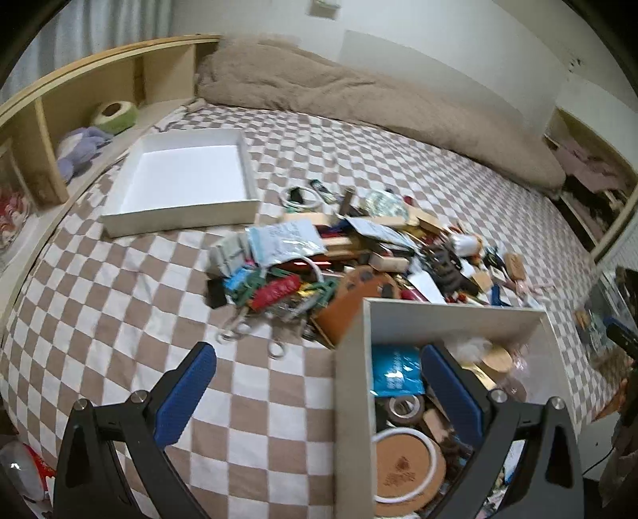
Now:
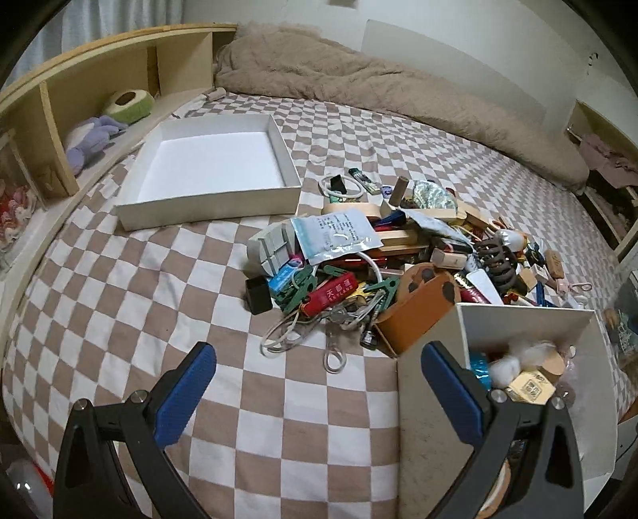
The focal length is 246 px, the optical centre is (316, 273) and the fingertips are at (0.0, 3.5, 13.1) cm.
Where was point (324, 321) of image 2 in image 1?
[270, 315]
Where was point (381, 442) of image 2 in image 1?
[316, 421]
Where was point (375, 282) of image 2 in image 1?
[316, 283]
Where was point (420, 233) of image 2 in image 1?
[362, 240]
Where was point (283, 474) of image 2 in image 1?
[230, 441]
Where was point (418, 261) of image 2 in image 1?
[359, 264]
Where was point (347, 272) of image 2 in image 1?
[293, 274]
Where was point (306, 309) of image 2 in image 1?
[253, 304]
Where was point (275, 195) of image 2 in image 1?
[236, 207]
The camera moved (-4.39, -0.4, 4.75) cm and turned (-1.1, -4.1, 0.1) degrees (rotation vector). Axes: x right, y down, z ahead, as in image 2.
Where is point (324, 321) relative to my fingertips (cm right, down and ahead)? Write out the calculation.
Same point in image 1: (270, 315)
Lens distortion: small
Corrected for the turn = (270, 315) rotated by (1.1, 4.1, -0.1) degrees = (288, 310)
Parallax in x = 288 - 324 = -36 px
Pixels from centre = 288 - 316 = -28 px
Depth = (focal length * move right - pixels from centre * move ahead) / parallax = (246 * (-4.39) - (-28) * 4.75) / (-36) = (-1079.94 - (-133)) / (-36) = -946.94 / (-36) = 26.3 cm
Right of the camera = (x - centre x) * depth / focal length = (324 - 316) * 26.3 / 246 = 0.9 cm
Down from the camera = (y - centre y) * depth / focal length = (321 - 273) * 26.3 / 246 = 5.1 cm
Offset = (right, down, depth) - fingertips = (0.9, 5.1, 26.3) - (0.0, 3.5, 13.1) = (0.9, 1.6, 13.2) cm
Between the fingers? no
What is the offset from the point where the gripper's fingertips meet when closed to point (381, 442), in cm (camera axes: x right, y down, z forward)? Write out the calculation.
Same point in image 1: (316, 421)
Lens distortion: too large to triangulate
Depth by eye: about 18.5 cm
Right of the camera: about 6.0 cm
Down from the camera: about 15.7 cm
Offset = (right, down, depth) - fingertips = (6.0, 15.7, 18.5) - (0.0, 3.5, 13.1) = (6.0, 12.2, 5.4) cm
Between the fingers? no
